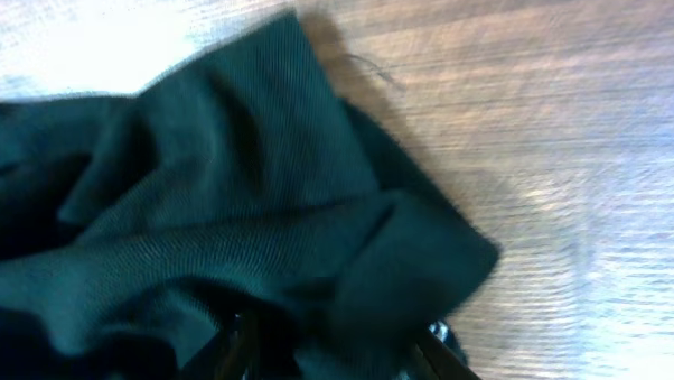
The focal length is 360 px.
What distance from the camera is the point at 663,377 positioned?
108 millimetres

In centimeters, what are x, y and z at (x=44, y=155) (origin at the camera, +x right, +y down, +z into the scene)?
(-11.2, -1.3, 13.6)

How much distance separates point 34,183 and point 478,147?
0.502 feet

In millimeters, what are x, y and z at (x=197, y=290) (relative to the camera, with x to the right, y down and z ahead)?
(-37, 26, 94)

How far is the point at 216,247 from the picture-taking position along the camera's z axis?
0.090 m

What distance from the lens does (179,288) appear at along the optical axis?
0.307 feet

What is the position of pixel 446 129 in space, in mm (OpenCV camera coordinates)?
(33, -18, 112)

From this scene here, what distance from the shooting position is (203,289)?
0.095 metres

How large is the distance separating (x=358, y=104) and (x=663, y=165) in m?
0.086

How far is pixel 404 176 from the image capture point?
11.2cm

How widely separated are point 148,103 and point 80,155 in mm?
36

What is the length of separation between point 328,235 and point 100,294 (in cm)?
6.2

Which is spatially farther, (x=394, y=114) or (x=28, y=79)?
(x=28, y=79)

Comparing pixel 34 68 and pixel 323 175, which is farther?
pixel 34 68

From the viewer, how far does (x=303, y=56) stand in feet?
0.338

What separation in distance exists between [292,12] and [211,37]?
3.8 centimetres

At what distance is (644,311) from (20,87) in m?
0.245

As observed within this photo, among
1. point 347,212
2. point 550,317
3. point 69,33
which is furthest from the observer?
point 69,33

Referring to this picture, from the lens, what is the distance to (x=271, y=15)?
4.72 inches

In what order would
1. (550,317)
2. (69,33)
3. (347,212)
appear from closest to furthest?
(347,212)
(550,317)
(69,33)

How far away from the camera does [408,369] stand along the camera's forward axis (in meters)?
0.076

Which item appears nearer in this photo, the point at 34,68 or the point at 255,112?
the point at 255,112

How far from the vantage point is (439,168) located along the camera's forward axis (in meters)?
0.114
